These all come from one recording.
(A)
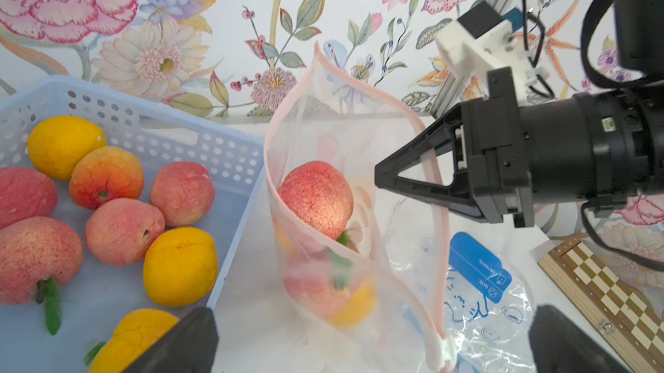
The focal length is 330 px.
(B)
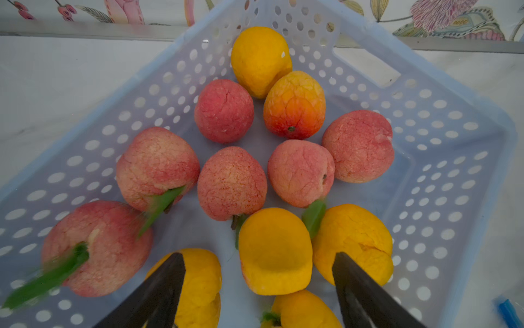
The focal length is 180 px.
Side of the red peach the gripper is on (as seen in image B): left
